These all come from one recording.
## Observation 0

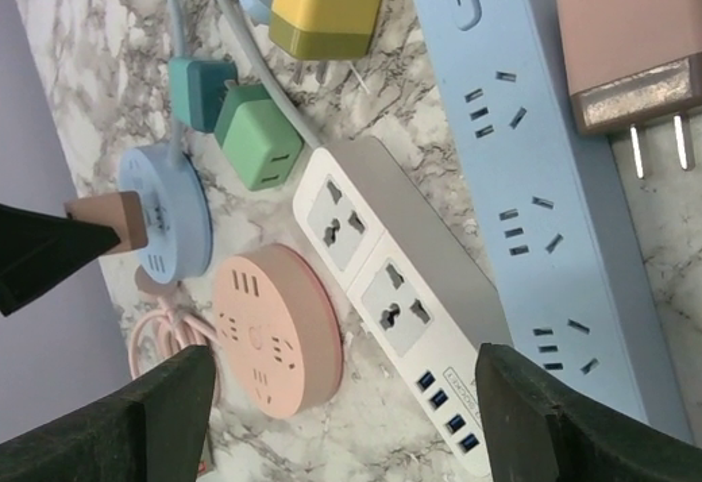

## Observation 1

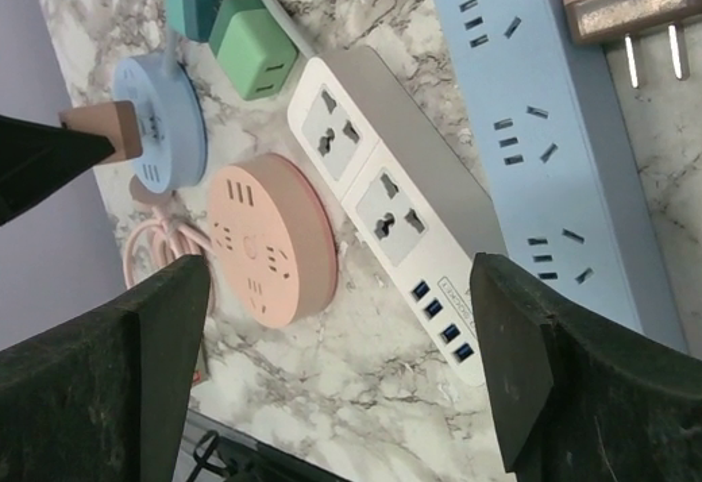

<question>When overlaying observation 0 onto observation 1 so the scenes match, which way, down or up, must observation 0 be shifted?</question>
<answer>up</answer>
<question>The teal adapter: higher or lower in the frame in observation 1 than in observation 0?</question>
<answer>higher</answer>
